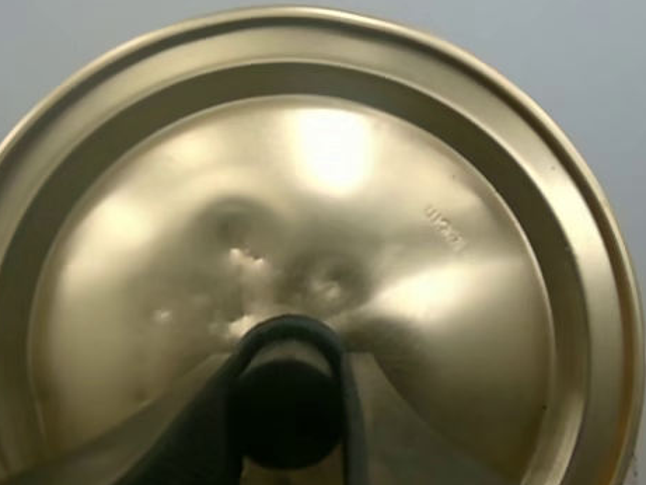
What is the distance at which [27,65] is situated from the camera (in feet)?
1.14

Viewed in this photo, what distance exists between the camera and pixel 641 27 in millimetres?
343

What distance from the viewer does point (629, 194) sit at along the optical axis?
37.8 cm

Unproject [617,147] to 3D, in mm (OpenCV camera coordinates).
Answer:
(204, -66, 365)

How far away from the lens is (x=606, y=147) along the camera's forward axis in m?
0.36

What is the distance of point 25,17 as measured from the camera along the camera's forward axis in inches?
13.45

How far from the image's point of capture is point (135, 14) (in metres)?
0.34

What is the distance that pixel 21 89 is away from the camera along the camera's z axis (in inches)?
13.85

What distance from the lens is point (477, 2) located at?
33.7cm

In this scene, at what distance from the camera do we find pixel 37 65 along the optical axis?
34.9 centimetres
